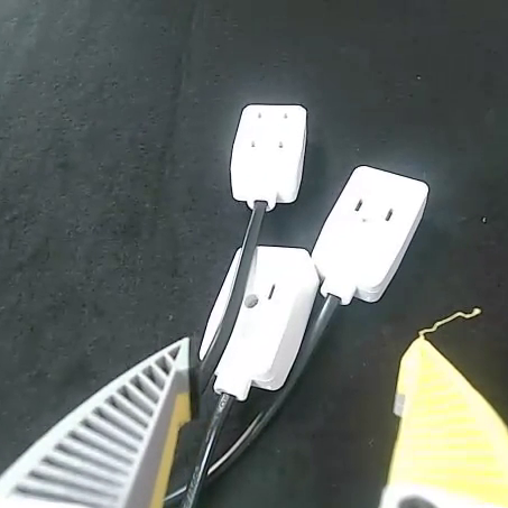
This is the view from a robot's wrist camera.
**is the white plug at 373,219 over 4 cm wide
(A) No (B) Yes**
(A)

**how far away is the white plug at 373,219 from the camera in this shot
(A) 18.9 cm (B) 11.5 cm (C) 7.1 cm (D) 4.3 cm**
(A)

